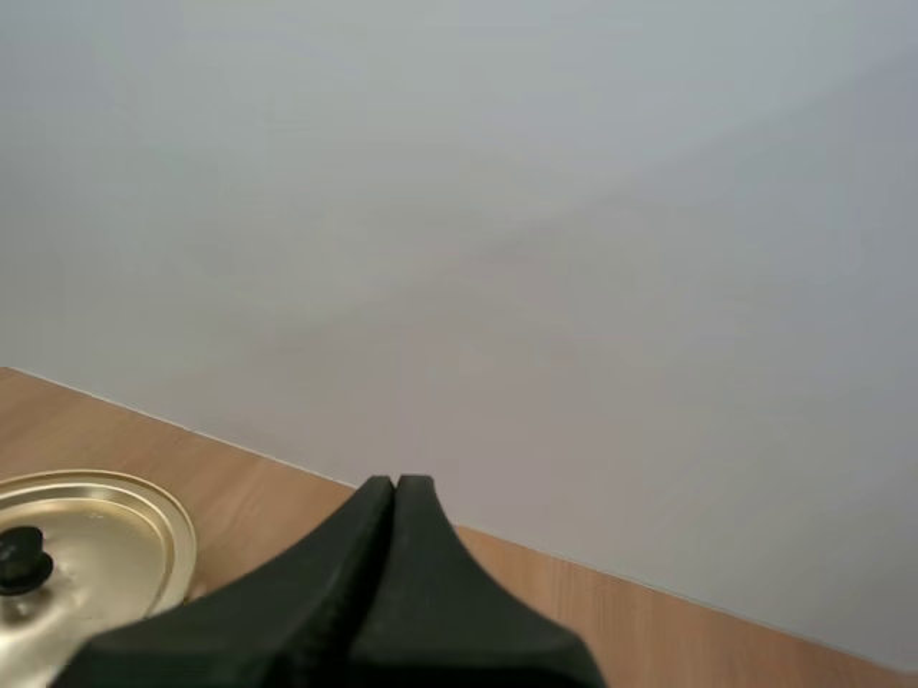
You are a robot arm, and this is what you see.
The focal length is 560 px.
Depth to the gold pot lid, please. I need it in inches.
12.3
